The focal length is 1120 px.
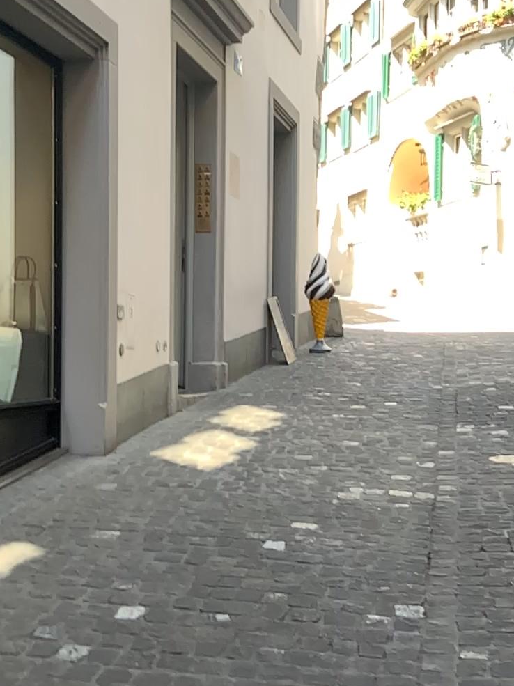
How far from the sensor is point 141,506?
15.7 feet

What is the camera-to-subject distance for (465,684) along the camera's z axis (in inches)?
118

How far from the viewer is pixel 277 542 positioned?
168 inches

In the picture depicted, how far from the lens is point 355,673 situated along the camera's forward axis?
308 cm
